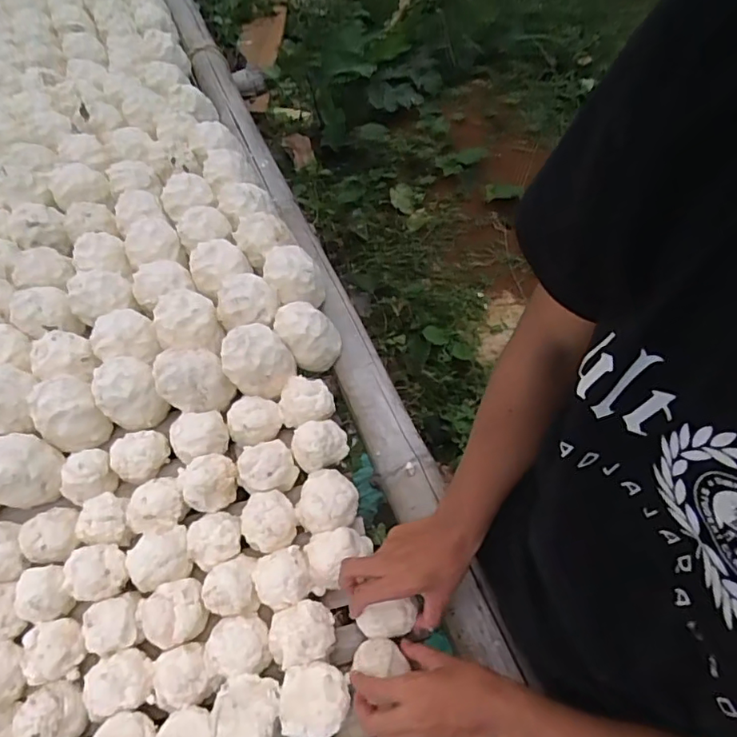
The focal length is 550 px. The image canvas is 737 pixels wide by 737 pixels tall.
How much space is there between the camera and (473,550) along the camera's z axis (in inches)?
22.09

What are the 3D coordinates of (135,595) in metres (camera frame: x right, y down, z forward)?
(-0.276, 0.268, 0.646)

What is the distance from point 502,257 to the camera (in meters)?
1.573

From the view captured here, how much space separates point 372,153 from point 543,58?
2.256ft

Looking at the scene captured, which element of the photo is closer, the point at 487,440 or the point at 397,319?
the point at 487,440

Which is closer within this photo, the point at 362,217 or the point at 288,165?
the point at 362,217

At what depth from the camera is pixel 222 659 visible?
1.936 feet

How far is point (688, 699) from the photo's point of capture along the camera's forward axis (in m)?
0.324

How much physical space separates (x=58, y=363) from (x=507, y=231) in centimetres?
125.3

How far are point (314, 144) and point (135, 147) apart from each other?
99.6 centimetres

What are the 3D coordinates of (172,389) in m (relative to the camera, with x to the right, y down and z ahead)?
(-0.254, 0.027, 0.705)

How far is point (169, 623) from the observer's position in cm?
60.8

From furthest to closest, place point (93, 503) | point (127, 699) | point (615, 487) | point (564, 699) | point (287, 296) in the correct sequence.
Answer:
point (287, 296) → point (93, 503) → point (127, 699) → point (564, 699) → point (615, 487)

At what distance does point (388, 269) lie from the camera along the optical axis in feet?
5.211

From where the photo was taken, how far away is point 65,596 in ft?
2.091

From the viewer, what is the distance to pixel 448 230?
1614 millimetres

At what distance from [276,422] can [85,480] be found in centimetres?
24.4

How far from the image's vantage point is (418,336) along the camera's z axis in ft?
4.939

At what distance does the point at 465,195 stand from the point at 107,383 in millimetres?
1249

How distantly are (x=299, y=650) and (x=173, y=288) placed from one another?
504mm

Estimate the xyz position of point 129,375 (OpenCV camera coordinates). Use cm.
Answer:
(-30.7, 0.9, 70.2)

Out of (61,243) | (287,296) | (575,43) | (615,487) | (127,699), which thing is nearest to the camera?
(615,487)
